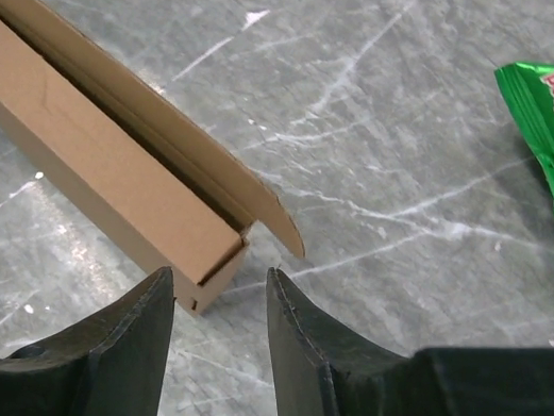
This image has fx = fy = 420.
Would pulling the green snack bag at column 531, row 87 to the right bring it closer to the centre of the photo? Answer: no
A puck slides from the box at column 167, row 194 horizontally toward the right border of the image. Will it go over the image's central vertical line? Answer: yes
